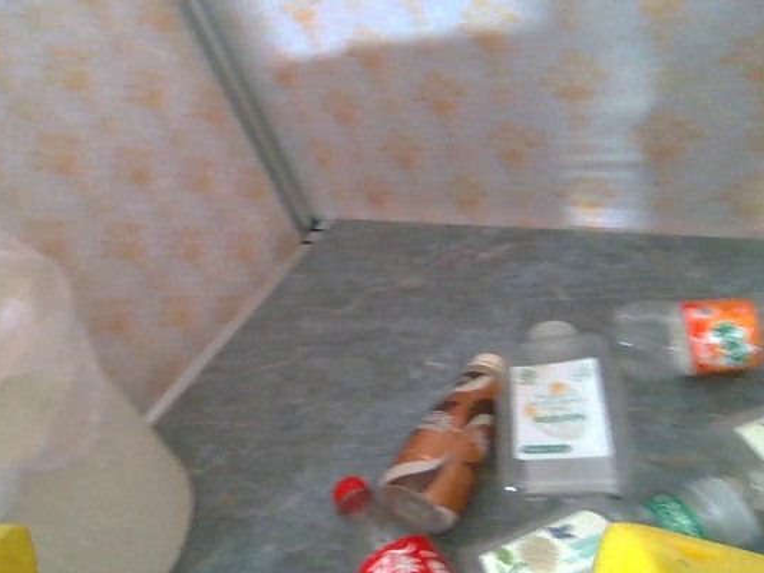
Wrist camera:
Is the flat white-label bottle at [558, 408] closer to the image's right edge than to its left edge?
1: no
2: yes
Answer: 2
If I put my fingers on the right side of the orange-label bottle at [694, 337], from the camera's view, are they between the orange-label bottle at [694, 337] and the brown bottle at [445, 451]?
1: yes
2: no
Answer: 2
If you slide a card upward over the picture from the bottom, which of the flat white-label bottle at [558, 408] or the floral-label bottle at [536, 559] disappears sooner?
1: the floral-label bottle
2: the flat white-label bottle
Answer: 1
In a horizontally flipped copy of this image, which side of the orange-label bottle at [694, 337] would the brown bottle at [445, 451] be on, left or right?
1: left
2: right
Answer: 2
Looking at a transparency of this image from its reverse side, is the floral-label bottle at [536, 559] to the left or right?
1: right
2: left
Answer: 2
